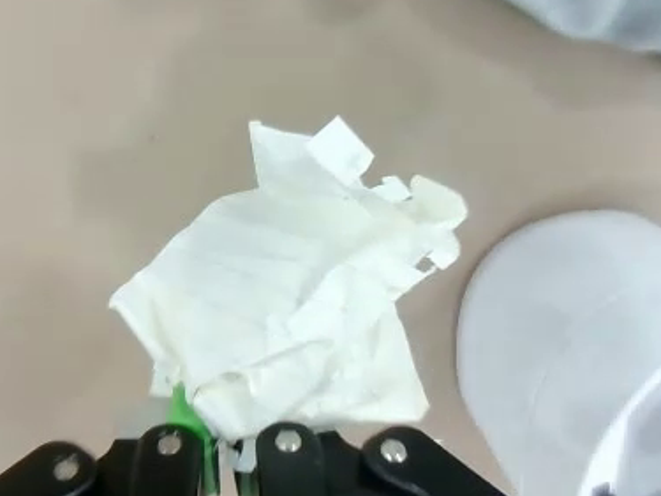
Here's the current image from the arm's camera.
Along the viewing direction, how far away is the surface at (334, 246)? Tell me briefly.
The camera is separated from the surface at (334, 246) by 12.3 centimetres.

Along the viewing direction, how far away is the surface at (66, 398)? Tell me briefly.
The camera is separated from the surface at (66, 398) by 30.5 centimetres.

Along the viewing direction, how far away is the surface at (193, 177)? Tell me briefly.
The camera is separated from the surface at (193, 177) by 27.6 centimetres.

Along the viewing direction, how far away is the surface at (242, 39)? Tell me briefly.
The camera is separated from the surface at (242, 39) by 25.8 centimetres.

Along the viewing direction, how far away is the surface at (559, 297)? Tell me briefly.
The camera is separated from the surface at (559, 297) by 25.3 centimetres.

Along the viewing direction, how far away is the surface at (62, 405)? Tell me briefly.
The camera is separated from the surface at (62, 405) by 30.6 centimetres.

